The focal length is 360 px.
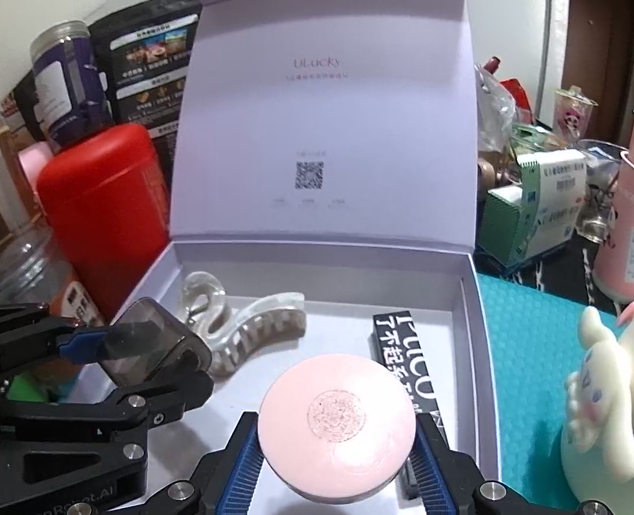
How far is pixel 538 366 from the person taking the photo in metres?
0.205

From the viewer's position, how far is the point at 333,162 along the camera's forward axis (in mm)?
235

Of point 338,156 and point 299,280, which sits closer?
point 338,156

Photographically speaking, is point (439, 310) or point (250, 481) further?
point (439, 310)

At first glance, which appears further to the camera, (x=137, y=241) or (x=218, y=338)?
(x=137, y=241)

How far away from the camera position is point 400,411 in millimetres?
96

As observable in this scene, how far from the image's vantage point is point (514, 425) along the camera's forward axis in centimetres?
17.5

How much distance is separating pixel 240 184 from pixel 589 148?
443 millimetres

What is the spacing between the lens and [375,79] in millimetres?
228

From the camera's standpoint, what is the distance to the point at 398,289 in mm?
247

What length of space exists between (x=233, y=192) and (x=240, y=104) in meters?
0.068

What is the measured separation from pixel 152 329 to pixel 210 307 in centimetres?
8.0

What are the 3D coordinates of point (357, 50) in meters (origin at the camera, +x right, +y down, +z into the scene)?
(0.026, -0.153, 0.231)

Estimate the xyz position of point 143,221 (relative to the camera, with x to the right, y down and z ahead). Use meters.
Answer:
(-0.128, -0.031, 0.244)

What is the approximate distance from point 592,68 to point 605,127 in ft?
2.044

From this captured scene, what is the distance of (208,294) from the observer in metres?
0.237

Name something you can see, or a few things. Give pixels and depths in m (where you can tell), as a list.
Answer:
- round pink compact (336,429): 0.094 m
- black printed carton (398,330): 0.218 m
- red canister (105,207): 0.219 m
- smoky clear square case (152,342)
- open lilac gift box (479,336): 0.173 m

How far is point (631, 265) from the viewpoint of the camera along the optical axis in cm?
23.1
